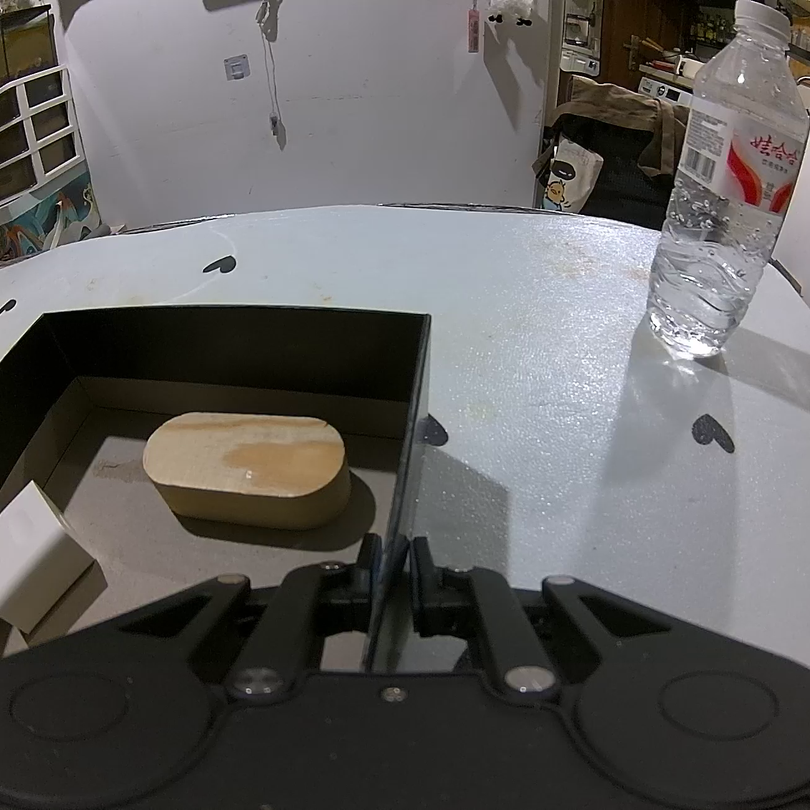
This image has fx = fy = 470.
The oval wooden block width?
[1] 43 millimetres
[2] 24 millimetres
1
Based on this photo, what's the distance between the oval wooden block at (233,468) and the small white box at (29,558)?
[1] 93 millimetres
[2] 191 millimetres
1
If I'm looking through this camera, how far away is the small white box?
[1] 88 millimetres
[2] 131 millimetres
2
